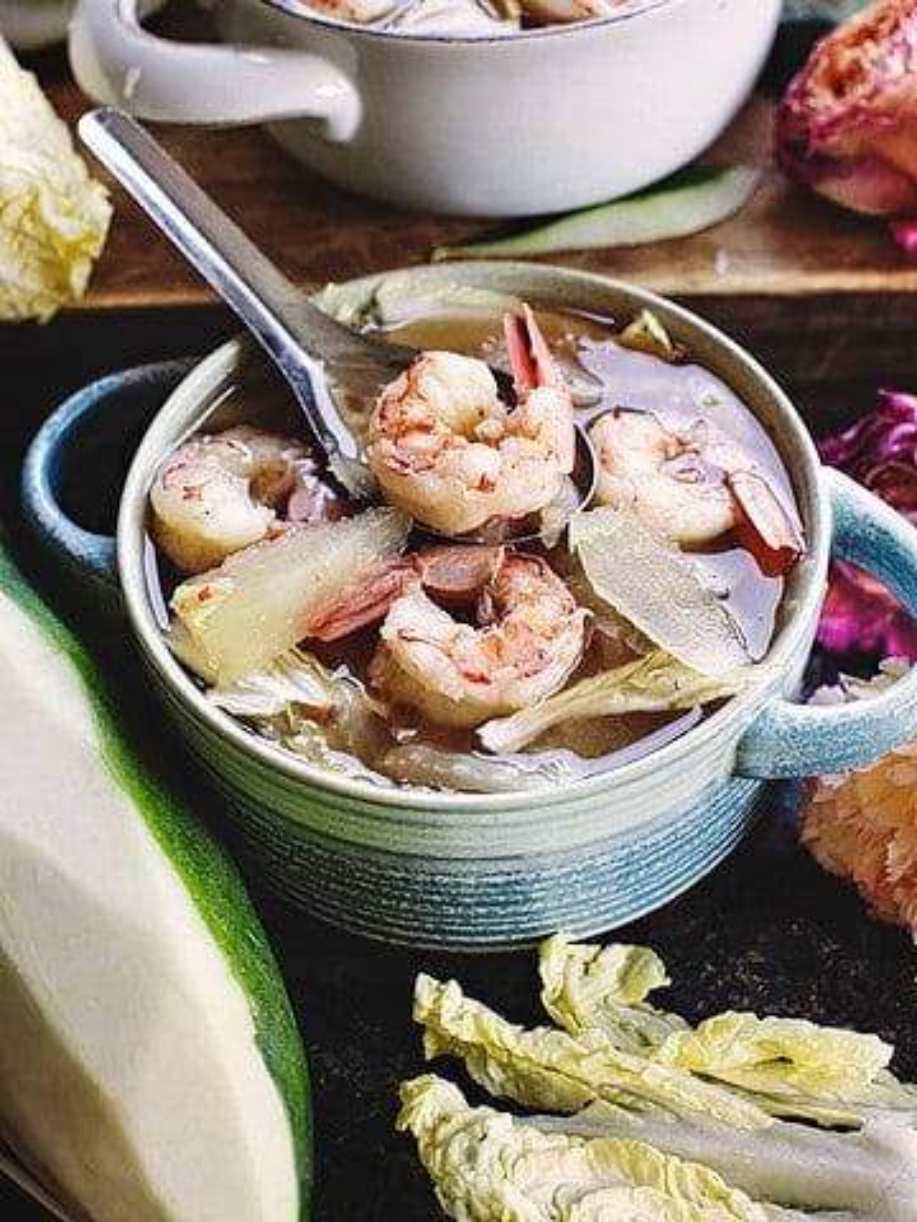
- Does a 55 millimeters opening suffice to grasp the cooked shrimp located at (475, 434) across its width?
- yes
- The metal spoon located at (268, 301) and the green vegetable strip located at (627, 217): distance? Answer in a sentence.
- It comes to 97 millimeters.
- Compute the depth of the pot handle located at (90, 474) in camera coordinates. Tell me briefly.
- 687 millimeters, roughly.
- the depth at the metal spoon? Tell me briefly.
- Around 652 millimeters.
